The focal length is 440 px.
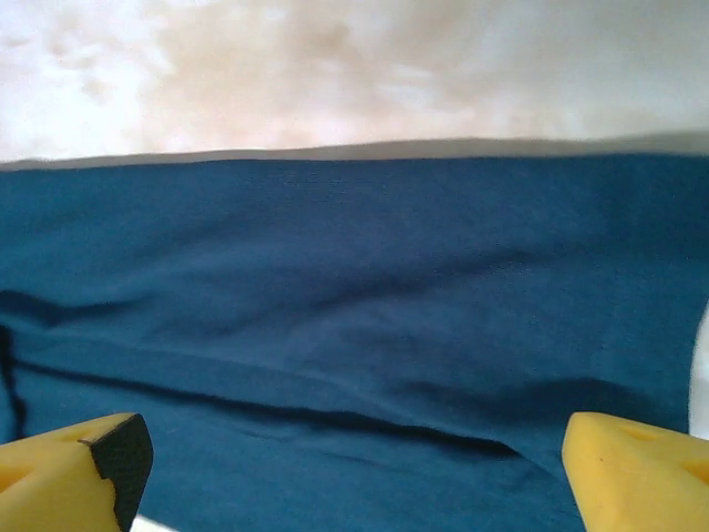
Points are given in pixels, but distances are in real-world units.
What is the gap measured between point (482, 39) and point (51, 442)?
156mm

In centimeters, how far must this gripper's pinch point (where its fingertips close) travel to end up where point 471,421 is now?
8.8

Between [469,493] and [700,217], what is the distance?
0.438 feet

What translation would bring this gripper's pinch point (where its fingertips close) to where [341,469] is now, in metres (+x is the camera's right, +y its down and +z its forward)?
(-0.007, 0.059, 0.113)

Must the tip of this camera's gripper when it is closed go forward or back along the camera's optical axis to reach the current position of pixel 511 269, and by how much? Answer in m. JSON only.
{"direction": "forward", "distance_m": 0.059}

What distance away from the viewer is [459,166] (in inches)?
5.93

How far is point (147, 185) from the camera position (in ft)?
0.688

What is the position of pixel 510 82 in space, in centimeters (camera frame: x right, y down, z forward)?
(5.0, -6.1, 14.0)

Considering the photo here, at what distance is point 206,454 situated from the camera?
0.241 m

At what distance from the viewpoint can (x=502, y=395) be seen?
0.535ft

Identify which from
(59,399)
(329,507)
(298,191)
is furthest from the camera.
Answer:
(59,399)

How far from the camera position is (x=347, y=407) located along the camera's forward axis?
197 mm

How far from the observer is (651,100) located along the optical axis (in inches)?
4.99

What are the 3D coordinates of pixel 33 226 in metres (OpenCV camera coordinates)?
(-0.188, -0.026, 0.253)

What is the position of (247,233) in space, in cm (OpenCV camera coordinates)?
(-4.7, -1.7, 19.3)

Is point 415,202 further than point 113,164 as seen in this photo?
No

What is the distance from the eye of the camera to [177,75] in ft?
0.627

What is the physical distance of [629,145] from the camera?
132mm

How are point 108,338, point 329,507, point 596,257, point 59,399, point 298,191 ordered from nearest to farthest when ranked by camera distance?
point 596,257 < point 298,191 < point 329,507 < point 108,338 < point 59,399

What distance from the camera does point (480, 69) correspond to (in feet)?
0.469

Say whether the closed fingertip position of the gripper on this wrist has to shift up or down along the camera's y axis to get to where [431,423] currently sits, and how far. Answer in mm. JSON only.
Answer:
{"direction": "down", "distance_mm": 26}

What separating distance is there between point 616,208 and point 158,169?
190 millimetres

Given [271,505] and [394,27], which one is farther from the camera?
[271,505]

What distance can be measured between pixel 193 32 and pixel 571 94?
0.496ft

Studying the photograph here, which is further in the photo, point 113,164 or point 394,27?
point 113,164

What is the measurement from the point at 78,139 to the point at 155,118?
0.058 metres

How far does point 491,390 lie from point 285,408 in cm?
10.0
